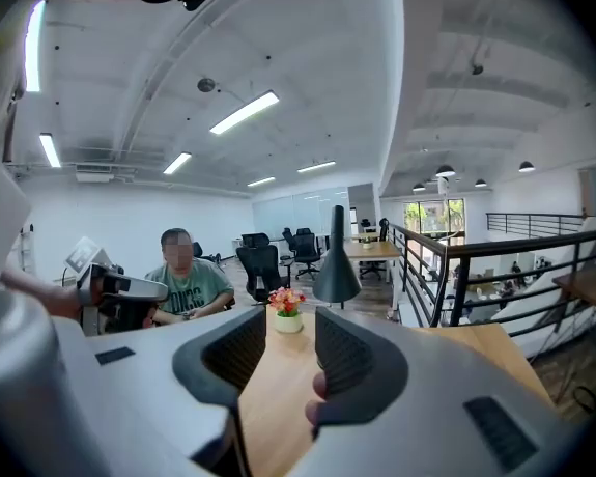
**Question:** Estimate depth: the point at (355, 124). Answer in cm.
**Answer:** In camera coordinates, the point at (355, 124) has a depth of 326.0 centimeters.

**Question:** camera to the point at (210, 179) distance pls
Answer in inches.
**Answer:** From the lens, the point at (210, 179) is about 189.0 inches away.

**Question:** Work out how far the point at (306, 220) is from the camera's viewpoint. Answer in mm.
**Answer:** Along the camera's viewing axis, the point at (306, 220) is 5551 millimeters out.

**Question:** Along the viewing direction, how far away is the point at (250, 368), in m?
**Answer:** The point at (250, 368) lies at roughly 0.083 meters from the camera.

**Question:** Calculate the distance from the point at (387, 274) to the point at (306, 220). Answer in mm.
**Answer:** Measured point to point, the point at (387, 274) and the point at (306, 220) are 3499 millimeters apart.

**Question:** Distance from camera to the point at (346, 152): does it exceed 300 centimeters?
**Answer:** yes

